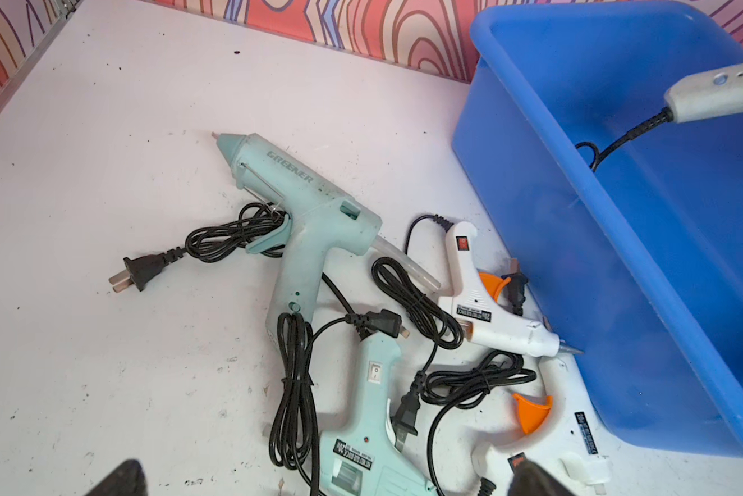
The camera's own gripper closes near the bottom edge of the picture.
The side offset from the fingertips to the pale blue glue gun located at (329, 222) works out to 0.003 meters right.
The forward offset of the small teal gun located at (366, 469) from the gripper's fingertips along the gripper's axis is 0.110 meters.
The lateral offset of the small teal gun located at (366, 469) from the gripper fingertips is 0.028 meters right.
The forward distance from the fingertips along the tool axis to the pale blue glue gun located at (329, 222) is 0.243 meters.
